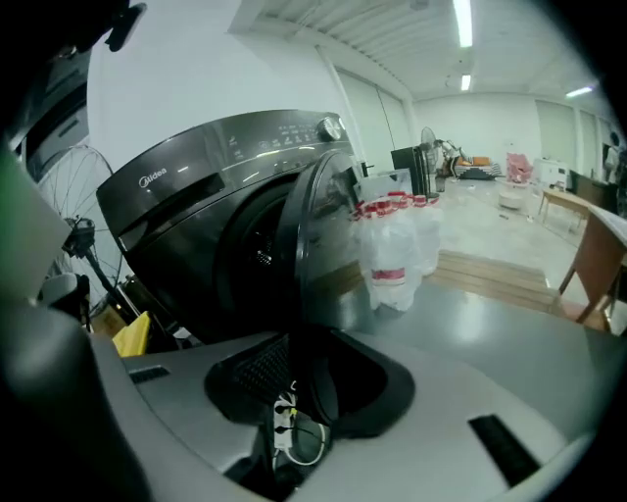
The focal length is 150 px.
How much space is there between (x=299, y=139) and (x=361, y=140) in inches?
74.51

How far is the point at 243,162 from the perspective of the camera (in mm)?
220

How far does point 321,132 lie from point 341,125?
0.336 feet

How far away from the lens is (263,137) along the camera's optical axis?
0.739ft

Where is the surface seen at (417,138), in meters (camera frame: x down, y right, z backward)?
(-3.437, 3.097, -3.155)

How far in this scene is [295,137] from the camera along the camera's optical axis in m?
0.27

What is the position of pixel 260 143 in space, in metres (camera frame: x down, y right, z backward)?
(-0.205, -0.096, -0.226)

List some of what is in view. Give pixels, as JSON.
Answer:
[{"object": "dark grey washing machine", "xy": [195, 185]}]

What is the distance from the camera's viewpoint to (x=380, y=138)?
7.352 ft

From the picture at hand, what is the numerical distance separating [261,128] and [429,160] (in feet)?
12.75

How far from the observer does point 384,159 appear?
241.9 cm

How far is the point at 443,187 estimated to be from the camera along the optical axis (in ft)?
8.84

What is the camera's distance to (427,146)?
2.19 metres

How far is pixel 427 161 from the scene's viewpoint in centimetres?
244.3
